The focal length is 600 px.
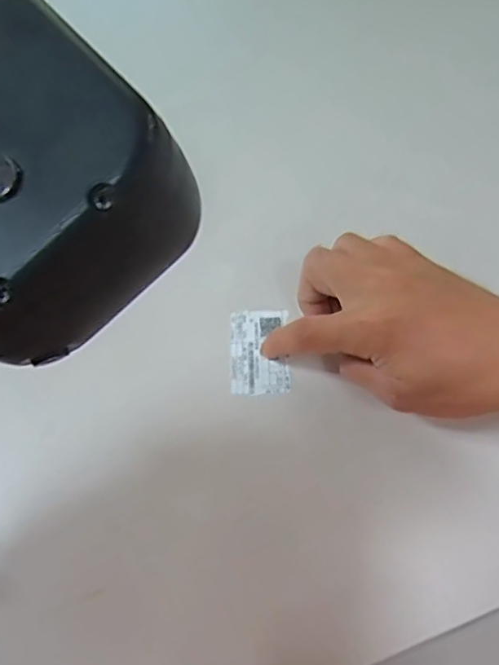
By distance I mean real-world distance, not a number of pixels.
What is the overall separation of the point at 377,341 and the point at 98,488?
7.23 inches

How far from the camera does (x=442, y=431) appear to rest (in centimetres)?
36.0

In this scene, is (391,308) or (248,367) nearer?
(391,308)

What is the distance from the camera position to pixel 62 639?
31.6 centimetres

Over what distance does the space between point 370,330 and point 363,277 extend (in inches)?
1.33

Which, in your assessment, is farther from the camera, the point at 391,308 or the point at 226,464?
the point at 226,464

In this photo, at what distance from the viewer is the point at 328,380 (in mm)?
374

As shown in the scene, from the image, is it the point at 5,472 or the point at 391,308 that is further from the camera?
the point at 5,472

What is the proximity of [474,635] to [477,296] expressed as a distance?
198 mm

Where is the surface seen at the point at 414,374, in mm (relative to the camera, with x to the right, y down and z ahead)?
(87, 22, 314)

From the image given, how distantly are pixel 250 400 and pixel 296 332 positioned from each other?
0.06 metres

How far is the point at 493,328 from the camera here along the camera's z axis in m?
0.31

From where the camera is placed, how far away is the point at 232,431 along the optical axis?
0.37m

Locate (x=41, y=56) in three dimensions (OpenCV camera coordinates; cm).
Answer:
(-3.4, -4.5, 10.0)

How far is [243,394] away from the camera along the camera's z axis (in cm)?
37.5

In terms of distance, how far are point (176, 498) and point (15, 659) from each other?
117 millimetres

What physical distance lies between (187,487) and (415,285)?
17.5 centimetres

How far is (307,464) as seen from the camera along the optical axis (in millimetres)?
361

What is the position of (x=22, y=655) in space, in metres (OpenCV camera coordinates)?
(-0.121, 0.172, 0.315)

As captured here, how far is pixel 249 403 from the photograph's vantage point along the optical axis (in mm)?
372

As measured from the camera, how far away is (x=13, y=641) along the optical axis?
0.32m
